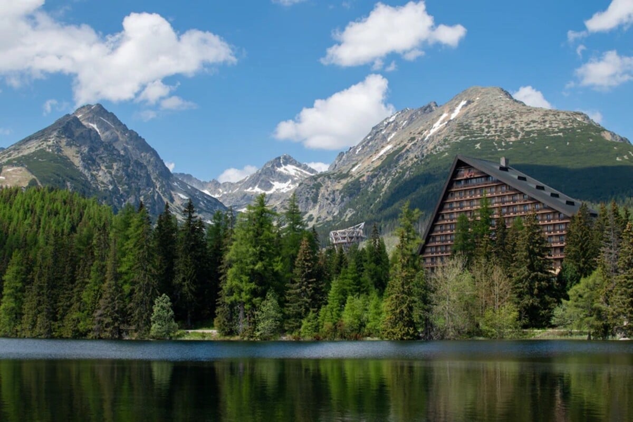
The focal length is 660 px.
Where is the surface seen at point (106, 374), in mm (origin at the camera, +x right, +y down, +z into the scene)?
(-15413, 11970, 48406)

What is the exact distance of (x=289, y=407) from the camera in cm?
3238

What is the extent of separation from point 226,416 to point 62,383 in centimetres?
1750

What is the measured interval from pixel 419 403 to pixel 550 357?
32209 mm

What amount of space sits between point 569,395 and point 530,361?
22.4m

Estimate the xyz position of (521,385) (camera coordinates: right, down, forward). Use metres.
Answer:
(12.51, 10.61, 40.19)

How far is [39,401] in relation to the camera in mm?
33812

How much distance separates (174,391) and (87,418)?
9.58 meters

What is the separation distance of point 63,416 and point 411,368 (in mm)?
28759

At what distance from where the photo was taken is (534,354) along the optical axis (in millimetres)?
65188

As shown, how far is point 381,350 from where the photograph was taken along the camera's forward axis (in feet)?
243

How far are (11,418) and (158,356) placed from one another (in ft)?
127

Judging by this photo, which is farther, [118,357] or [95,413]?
[118,357]

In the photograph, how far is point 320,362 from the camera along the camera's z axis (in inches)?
2312

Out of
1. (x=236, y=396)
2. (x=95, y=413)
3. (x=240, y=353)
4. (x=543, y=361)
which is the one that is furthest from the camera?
(x=240, y=353)

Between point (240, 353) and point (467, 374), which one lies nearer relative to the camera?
point (467, 374)

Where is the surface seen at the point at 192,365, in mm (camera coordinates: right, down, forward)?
(-10561, 13162, 56125)

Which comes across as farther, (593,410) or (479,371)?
(479,371)

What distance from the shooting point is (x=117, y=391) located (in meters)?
38.5

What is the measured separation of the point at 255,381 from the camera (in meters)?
44.2

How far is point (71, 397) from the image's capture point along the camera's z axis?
35344 mm

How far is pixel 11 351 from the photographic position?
249 feet

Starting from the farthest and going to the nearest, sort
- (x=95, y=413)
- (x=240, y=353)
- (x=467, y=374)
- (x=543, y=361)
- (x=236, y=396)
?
1. (x=240, y=353)
2. (x=543, y=361)
3. (x=467, y=374)
4. (x=236, y=396)
5. (x=95, y=413)
